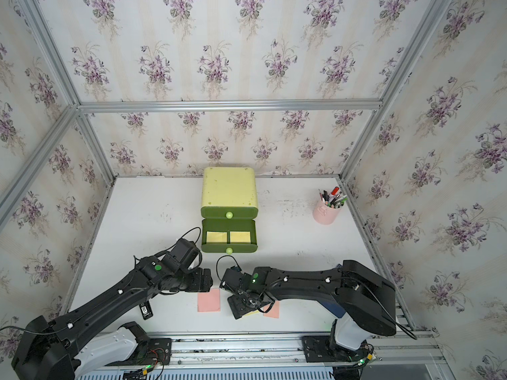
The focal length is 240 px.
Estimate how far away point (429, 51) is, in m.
0.785
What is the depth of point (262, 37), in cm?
81.8
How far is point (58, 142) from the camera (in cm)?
82.1
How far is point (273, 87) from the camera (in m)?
0.947
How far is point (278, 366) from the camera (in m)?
0.728
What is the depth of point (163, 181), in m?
1.239
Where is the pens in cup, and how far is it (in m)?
(335, 199), 1.015 m
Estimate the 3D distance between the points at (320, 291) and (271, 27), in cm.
80.6
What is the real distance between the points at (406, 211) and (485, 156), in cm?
29.5
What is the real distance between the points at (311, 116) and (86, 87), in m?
0.897
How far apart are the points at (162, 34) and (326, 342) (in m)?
1.113
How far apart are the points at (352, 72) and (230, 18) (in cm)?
48.4
